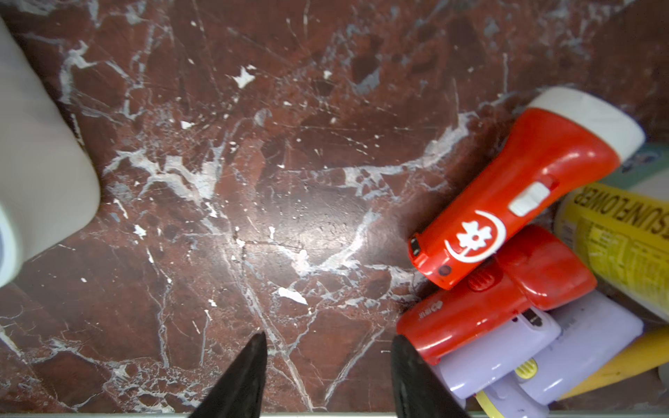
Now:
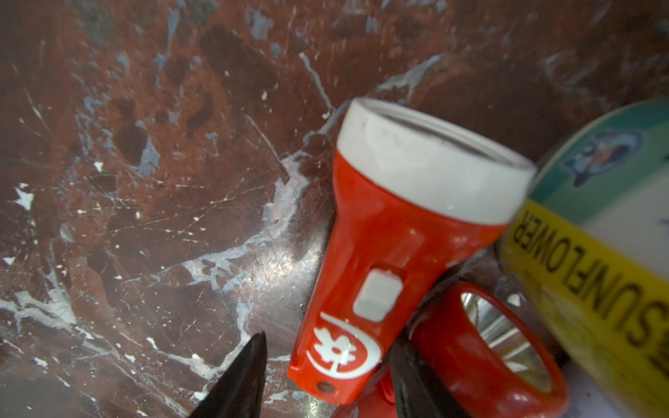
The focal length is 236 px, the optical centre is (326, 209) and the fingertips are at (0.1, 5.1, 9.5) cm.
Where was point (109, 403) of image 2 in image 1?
[184, 286]
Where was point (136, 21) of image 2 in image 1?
out of view
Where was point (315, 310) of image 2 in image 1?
[467, 210]
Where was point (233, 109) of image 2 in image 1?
[447, 70]
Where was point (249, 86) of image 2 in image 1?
[464, 60]
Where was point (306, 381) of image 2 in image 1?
[429, 266]
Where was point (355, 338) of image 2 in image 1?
[495, 229]
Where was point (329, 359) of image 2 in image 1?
[464, 245]
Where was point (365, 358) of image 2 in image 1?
[491, 246]
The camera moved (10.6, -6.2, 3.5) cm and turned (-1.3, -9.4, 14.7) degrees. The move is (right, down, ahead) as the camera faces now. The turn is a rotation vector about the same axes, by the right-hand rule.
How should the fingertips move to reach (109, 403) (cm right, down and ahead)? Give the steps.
Match in image 1: (184, 286)
Lens distortion: small
Without the rotation = (184, 286) rotated by (1.3, 9.4, -14.7) degrees = (254, 301)
Shift in x = 254 - 109 = 145 px
Pixels from centre = 254 - 326 = -72 px
Depth = (focal length × move right - pixels from centre × move ahead) / shift = (236 × 10.6 - (-72) × 3.5) / 145 = (2501.6 - (-252)) / 145 = 2753.6 / 145 = 19.0 cm
Right of the camera ≈ -17.6 cm
Down from the camera ≈ 14.6 cm
From the fingertips = (right, down, depth) - fingertips = (-17.6, 14.6, 19.0) - (0.1, 5.1, 9.5) = (-17.7, 9.5, 9.5) cm
Would the fingertips close on that exact spot? no
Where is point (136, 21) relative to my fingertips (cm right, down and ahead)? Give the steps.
Match in image 1: out of view, so can't triangulate
Depth ≈ 8.2 cm
Right of the camera ≈ -6.7 cm
Down from the camera ≈ -6.1 cm
From the fingertips = (right, down, depth) - fingertips = (-6.7, -6.1, 8.2) - (0.1, 5.1, 9.5) = (-6.8, -11.2, -1.3) cm
Would the fingertips close on that exact spot? no
